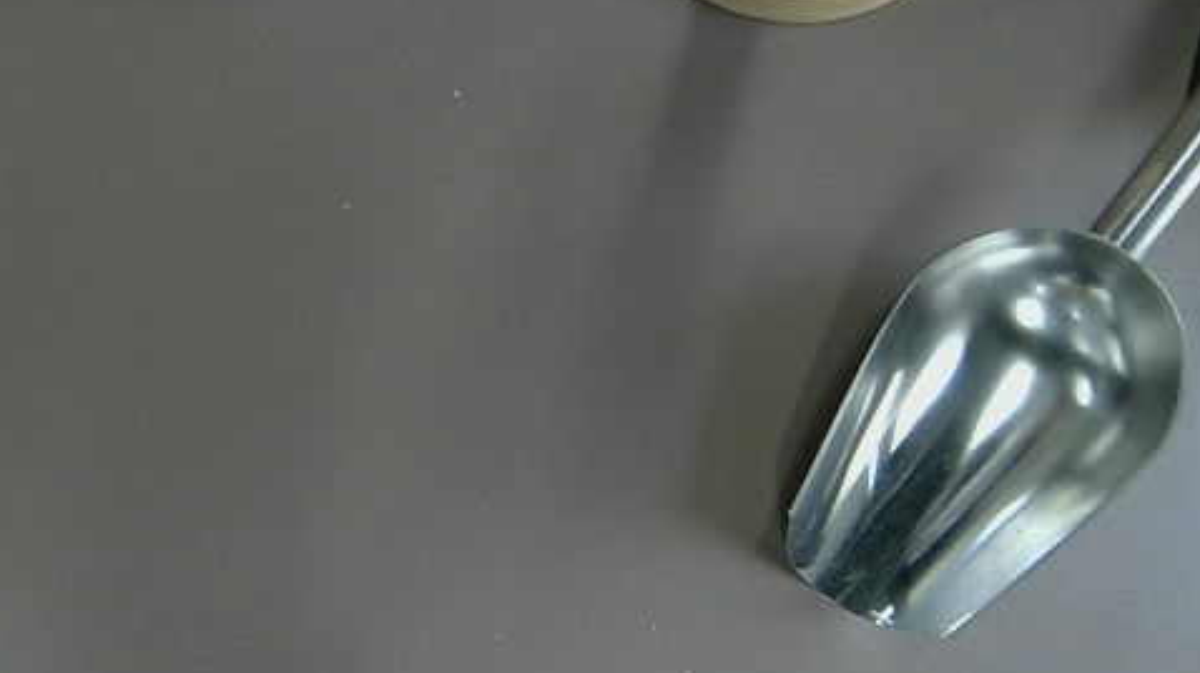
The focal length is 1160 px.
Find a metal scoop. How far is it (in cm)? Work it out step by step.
Location: (1015, 390)
Edges: (970, 241), (1163, 434)
Span in pixels = √((1163 - 970)² + (434 - 241)²) = 273 px
Physical span ≈ 8.9 cm
Distance from the camera = focal length · physical span / span in pixels = 1160 · 8.9 / 273 = 37.8 cm
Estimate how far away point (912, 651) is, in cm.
40.8
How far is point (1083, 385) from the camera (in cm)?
39.2
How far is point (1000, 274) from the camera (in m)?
0.386
